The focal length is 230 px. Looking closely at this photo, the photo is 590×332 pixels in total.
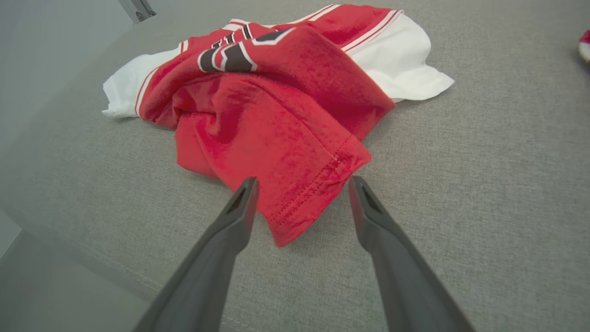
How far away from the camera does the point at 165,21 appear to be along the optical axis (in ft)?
1.471

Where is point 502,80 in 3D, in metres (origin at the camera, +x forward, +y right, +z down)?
(0.195, 0.185, -0.076)

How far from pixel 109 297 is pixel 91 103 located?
28.2 cm

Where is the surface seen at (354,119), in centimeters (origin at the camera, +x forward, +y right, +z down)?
(16.5, 4.3, -3.3)

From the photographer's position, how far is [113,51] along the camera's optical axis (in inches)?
17.06

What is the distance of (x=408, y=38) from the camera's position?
21.2 centimetres

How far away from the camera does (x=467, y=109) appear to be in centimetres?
18.6

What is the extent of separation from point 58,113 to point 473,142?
1.823 feet

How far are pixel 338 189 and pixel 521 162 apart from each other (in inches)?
5.61

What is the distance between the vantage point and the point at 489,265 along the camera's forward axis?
138 millimetres

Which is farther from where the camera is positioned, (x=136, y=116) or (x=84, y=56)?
(x=84, y=56)

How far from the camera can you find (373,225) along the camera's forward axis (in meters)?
0.083

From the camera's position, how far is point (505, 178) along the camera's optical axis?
15.5 centimetres

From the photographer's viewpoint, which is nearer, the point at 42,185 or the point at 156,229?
the point at 156,229

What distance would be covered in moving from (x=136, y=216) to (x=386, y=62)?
286 mm

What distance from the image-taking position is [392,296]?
0.218ft

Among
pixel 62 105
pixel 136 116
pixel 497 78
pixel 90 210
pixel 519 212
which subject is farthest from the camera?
pixel 62 105

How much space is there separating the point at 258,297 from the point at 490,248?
0.530 feet

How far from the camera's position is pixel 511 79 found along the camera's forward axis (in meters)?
0.193

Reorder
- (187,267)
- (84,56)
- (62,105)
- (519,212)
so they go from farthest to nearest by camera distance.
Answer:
(84,56), (62,105), (519,212), (187,267)

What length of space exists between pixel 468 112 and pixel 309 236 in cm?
16.5

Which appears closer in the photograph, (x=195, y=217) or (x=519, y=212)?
(x=519, y=212)

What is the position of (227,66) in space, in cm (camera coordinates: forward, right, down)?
(14.7, -4.4, -6.4)
